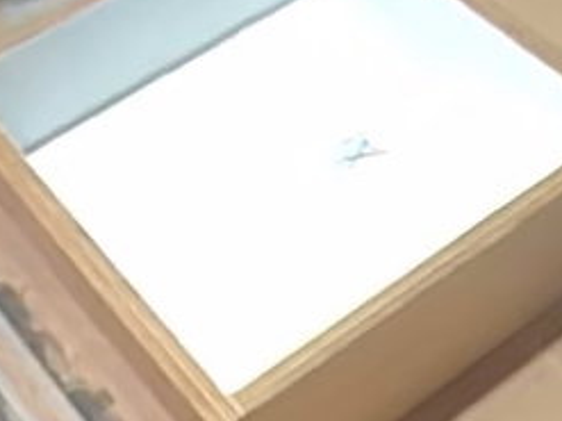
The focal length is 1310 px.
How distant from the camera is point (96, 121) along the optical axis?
106.4 cm

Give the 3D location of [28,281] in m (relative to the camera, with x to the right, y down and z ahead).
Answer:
(-0.181, 0.051, 0.979)

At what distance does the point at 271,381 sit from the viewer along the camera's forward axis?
0.764 meters

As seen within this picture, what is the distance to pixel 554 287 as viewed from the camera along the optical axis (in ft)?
2.852

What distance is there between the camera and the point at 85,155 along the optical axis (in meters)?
1.064

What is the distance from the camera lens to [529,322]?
34.28 inches

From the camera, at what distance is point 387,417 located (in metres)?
0.841

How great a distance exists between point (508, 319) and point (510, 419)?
6.8 centimetres

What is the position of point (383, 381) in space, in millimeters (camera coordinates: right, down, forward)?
(64, 107, 824)

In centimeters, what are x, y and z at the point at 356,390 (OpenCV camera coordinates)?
(4.7, 11.2, 81.8)

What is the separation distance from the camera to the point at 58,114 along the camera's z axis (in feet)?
3.510

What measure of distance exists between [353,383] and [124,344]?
184mm

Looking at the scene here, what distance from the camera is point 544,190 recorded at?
80.9 centimetres

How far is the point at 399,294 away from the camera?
0.788m
